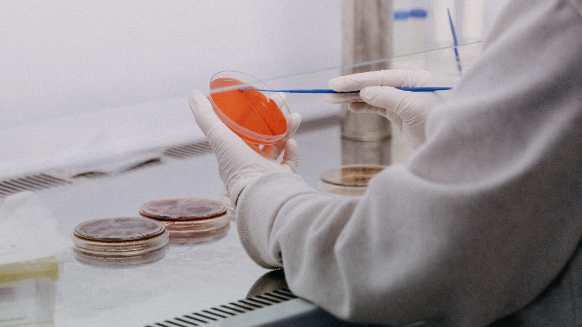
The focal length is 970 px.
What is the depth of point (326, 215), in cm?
77.8
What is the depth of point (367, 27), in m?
1.36
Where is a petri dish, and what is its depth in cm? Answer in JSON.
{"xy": [119, 241], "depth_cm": 86.7}
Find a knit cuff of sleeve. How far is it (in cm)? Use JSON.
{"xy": [265, 213], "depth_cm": 82.8}
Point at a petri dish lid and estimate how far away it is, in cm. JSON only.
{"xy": [118, 229], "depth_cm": 89.8}
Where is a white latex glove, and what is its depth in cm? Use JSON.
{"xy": [389, 98], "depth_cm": 102.5}
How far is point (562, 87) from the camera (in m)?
0.72
